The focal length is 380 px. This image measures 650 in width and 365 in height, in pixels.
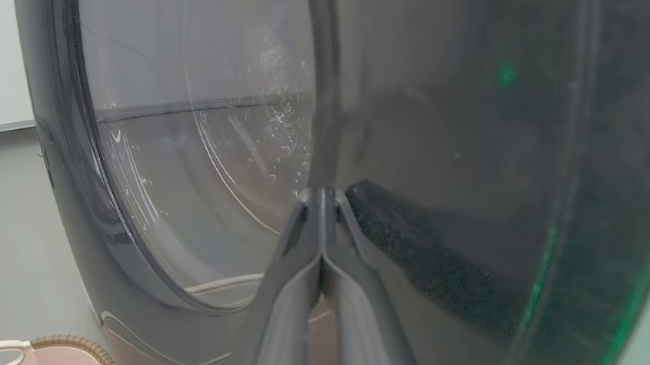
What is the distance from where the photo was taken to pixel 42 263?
0.67 meters

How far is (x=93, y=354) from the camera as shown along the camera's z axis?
1.217ft

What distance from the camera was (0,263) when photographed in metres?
0.65

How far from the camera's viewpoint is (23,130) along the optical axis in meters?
1.12

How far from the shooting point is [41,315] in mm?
569
